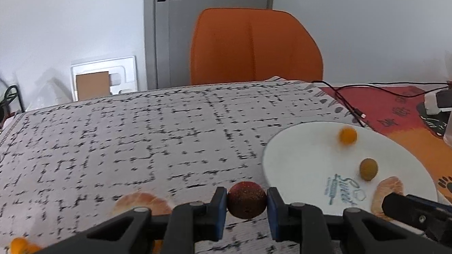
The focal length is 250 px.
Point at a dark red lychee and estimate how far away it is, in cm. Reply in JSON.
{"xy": [246, 199], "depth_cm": 13.6}
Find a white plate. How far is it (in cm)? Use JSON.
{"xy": [305, 158], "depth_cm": 30.6}
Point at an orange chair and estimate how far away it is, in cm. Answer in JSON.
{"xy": [254, 45], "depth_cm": 81.5}
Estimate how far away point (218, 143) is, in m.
0.34
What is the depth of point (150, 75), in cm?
158.6
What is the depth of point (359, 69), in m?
1.03
